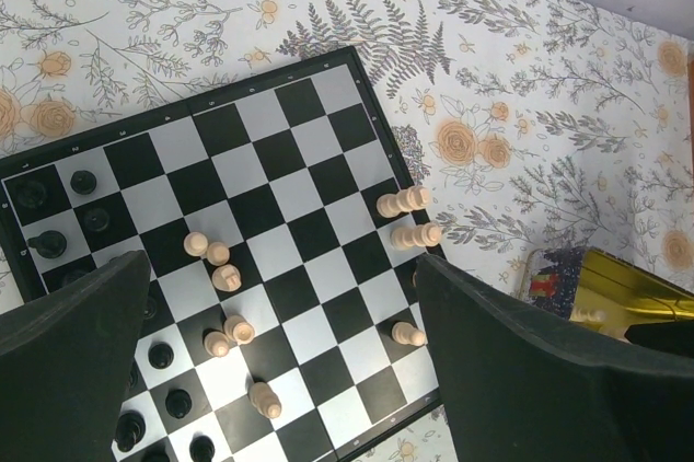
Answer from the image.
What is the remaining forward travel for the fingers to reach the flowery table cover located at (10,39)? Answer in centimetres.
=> Around 21.1cm forward.
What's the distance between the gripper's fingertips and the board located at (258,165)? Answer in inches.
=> Approximately 7.7in.
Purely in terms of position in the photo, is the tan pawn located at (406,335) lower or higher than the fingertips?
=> In the photo, the tan pawn located at (406,335) appears lower than the fingertips.
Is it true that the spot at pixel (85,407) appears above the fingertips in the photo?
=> No.
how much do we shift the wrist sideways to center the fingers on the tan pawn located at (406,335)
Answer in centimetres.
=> For the tan pawn located at (406,335): 8.6cm right.
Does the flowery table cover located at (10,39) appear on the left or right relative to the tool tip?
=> I'm going with left.
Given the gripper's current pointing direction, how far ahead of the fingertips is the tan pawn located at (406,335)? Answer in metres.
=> 0.065m ahead.
